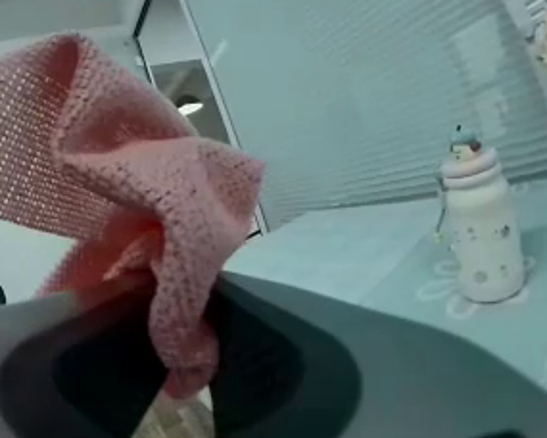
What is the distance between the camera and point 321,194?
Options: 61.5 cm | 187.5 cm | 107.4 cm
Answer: 107.4 cm
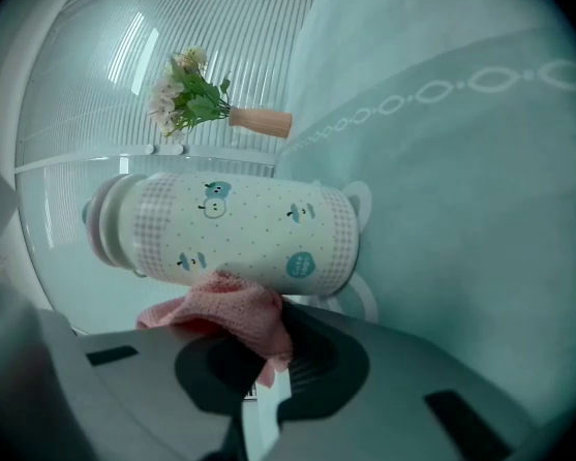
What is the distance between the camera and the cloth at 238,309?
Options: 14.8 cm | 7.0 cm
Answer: 7.0 cm
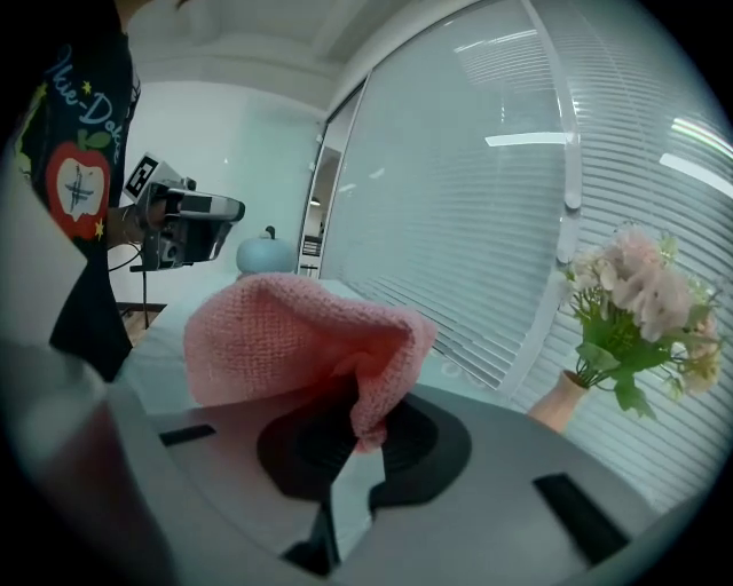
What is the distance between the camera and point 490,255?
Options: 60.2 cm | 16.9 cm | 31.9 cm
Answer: 31.9 cm
